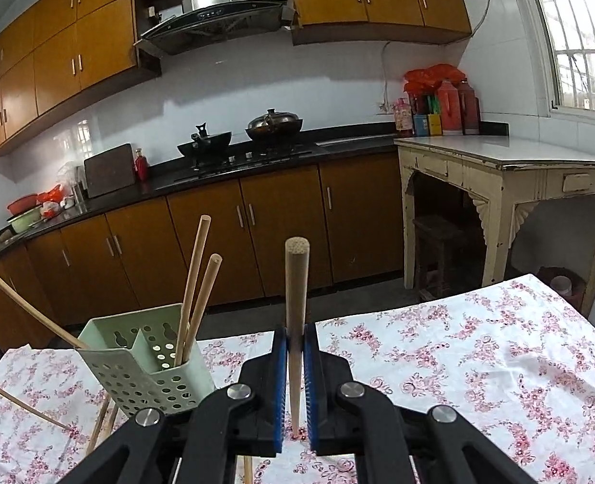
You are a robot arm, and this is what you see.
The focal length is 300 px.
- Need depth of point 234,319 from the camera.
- In camera coordinates, point 234,319 has a depth of 154 cm.
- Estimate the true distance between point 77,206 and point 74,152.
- Point 77,206 and point 74,152 are 46 cm apart.
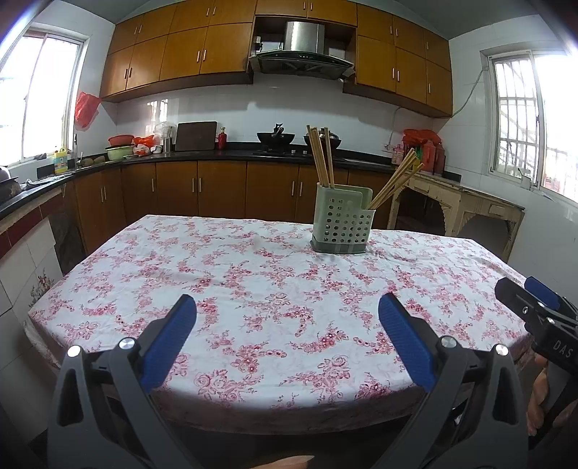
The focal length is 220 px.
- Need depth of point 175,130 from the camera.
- In camera coordinates, point 175,130 has a depth of 187 cm.
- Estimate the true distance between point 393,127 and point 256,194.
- Point 393,127 and point 256,194 are 161 cm apart.
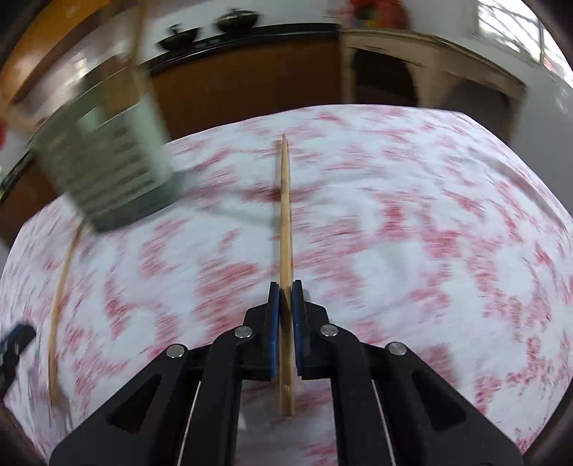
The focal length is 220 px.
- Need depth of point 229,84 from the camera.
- In camera coordinates, point 229,84 has a depth of 103 cm.
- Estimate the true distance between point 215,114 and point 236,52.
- Point 215,114 and point 236,52 are 41 cm apart.
